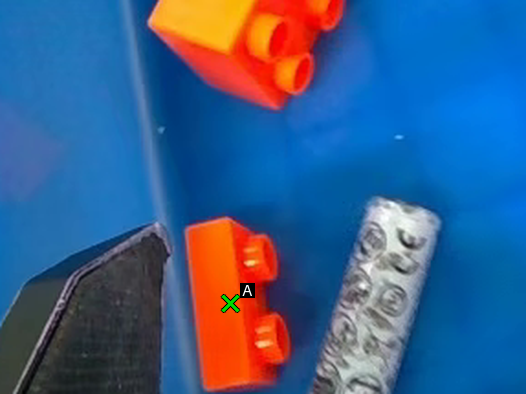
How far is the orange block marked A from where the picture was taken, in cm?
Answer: 14.0
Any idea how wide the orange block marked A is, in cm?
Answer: 1.6
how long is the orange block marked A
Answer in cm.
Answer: 3.3
